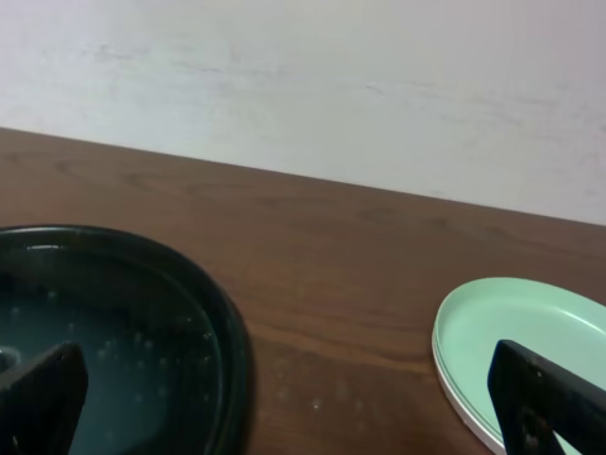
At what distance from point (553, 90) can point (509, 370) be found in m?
0.526

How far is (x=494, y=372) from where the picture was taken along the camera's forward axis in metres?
0.098

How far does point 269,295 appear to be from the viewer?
0.374m

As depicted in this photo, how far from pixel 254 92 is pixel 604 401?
55.2cm

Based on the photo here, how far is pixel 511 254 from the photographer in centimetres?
48.3

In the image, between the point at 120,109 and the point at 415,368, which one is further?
the point at 120,109

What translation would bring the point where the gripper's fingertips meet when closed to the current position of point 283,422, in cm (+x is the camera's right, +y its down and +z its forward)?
(-0.8, 9.3, 17.2)

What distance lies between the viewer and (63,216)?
45.0 cm

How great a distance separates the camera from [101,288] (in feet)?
1.144

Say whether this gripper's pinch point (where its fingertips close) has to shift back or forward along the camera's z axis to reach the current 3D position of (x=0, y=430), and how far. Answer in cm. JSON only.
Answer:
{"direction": "back", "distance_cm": 2.8}

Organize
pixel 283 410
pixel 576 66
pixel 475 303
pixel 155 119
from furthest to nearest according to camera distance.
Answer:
pixel 155 119 → pixel 576 66 → pixel 475 303 → pixel 283 410

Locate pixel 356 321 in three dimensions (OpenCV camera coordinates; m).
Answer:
(0.046, 0.081, 0.357)

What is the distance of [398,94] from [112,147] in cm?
43.9

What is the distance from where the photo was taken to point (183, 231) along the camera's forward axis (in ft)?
1.473

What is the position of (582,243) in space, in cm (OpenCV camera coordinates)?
(34.8, 2.0, 52.7)

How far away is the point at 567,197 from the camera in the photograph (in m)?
0.565

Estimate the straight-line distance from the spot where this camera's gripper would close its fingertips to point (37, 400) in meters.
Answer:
0.050

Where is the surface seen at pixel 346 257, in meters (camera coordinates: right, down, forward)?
(0.046, 0.032, 0.441)

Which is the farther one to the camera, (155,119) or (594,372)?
(155,119)

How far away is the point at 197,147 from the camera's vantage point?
2.031ft

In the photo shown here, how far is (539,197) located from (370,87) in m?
0.275

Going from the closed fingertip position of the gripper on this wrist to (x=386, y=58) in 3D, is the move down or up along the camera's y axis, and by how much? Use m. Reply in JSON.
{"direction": "up", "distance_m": 0.246}

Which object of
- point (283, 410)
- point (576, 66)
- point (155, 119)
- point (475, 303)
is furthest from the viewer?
point (155, 119)

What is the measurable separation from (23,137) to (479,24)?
2.253 ft

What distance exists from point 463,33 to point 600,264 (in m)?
0.311

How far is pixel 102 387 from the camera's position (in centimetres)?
26.8

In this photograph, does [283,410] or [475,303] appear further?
[475,303]
